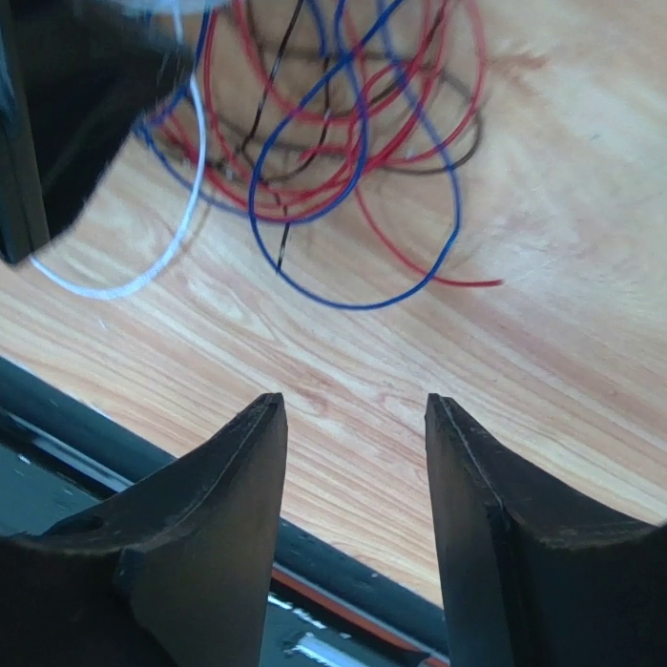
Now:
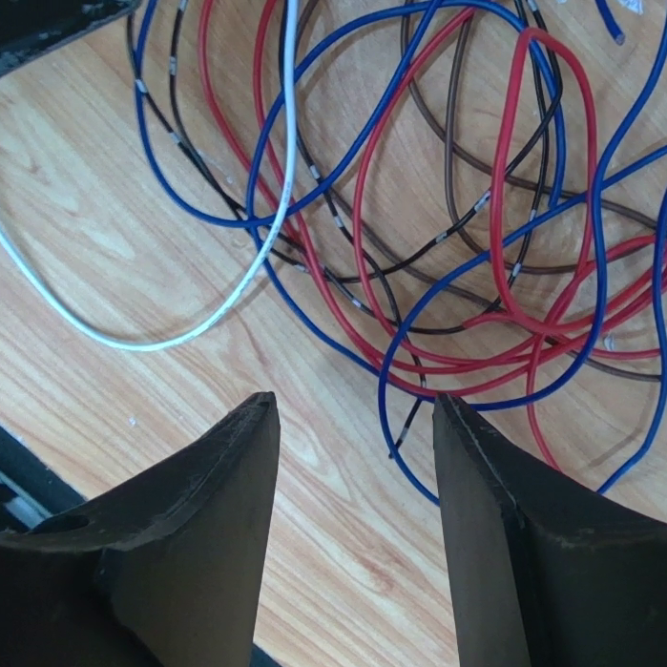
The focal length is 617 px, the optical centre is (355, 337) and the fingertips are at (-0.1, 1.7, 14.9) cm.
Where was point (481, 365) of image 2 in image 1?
[319, 191]
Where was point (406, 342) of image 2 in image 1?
[265, 187]
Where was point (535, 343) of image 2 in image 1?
[350, 166]
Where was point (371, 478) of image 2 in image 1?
[283, 316]
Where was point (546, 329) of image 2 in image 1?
[356, 154]
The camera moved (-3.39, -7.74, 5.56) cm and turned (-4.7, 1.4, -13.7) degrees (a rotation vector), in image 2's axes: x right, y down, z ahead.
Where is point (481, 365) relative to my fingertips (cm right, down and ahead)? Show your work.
Same point in image 1: (319, 191)
Lens distortion: small
Corrected for the turn = (319, 191) rotated by (4.7, -1.4, 13.7) degrees = (346, 130)
Shift in y = 130 − 365 = -235 px
Pixels from centre = 130 − 337 = -207 px
Depth = (focal length × move down − pixels from centre × move ahead) ÷ shift = (617 × (-7.74) − (-207) × 5.56) ÷ (-235) = (-4775.58 − (-1150.92)) ÷ (-235) = -3624.66 ÷ (-235) = 15.4 cm
Right of the camera = (x − centre x) × depth ÷ focal length = (481 − 355) × 15.4 ÷ 617 = 3.1 cm
Down from the camera = (y − centre y) × depth ÷ focal length = (365 − 337) × 15.4 ÷ 617 = 0.7 cm
Offset = (right, down, depth) − fingertips = (3.1, 0.7, 15.4) − (-0.1, 1.7, 14.9) = (3.2, -1.0, 0.5) cm
Between the fingers? maybe
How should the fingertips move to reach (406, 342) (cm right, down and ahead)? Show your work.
Same point in image 1: (265, 187)
Lens distortion: small
Corrected for the turn = (265, 187) rotated by (4.7, -1.4, 13.7) degrees = (293, 113)
Shift in y = 113 − 342 = -229 px
Pixels from centre = 113 − 337 = -224 px
Depth = (focal length × move down − pixels from centre × move ahead) ÷ shift = (617 × (-7.74) − (-224) × 5.56) ÷ (-229) = (-4775.58 − (-1245.44)) ÷ (-229) = -3530.14 ÷ (-229) = 15.4 cm
Right of the camera = (x − centre x) × depth ÷ focal length = (406 − 355) × 15.4 ÷ 617 = 1.3 cm
Down from the camera = (y − centre y) × depth ÷ focal length = (342 − 337) × 15.4 ÷ 617 = 0.1 cm
Offset = (right, down, depth) − fingertips = (1.3, 0.1, 15.4) − (-0.1, 1.7, 14.9) = (1.4, -1.6, 0.5) cm
Between the fingers? no
